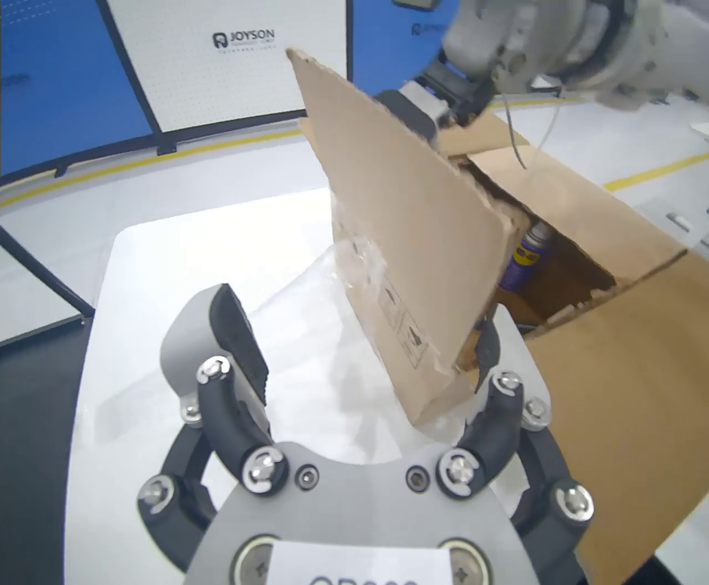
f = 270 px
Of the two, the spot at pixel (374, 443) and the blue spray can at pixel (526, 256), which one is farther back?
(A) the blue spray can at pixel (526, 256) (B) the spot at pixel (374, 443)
(A) the blue spray can at pixel (526, 256)
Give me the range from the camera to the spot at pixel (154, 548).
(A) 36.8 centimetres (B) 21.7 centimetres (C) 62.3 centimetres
(B) 21.7 centimetres
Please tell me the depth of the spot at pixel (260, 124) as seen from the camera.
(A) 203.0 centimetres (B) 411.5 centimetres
(A) 203.0 centimetres
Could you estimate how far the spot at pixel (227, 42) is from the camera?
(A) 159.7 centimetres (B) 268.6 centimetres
(A) 159.7 centimetres
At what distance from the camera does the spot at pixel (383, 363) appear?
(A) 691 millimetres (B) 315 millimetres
(B) 315 millimetres
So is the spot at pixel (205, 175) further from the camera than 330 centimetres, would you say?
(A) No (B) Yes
(A) No
